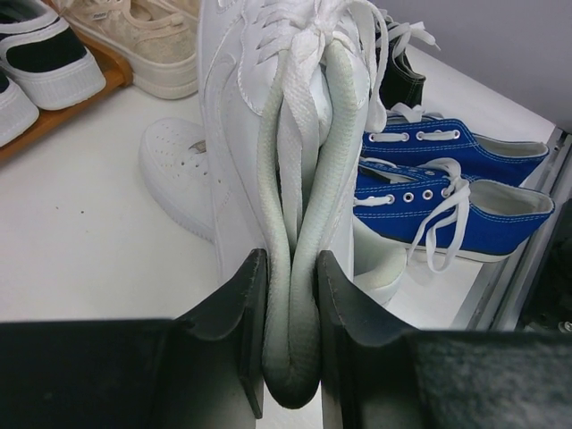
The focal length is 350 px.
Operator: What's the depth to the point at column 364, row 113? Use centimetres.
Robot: 13.2 cm
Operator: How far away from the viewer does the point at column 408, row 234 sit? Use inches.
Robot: 13.1 in
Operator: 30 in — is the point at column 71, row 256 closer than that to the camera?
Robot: yes
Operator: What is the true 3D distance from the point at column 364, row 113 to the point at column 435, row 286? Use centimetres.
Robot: 26.5 cm
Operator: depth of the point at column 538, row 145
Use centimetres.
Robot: 36.2 cm
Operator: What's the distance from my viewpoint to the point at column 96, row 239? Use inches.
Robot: 12.5 in
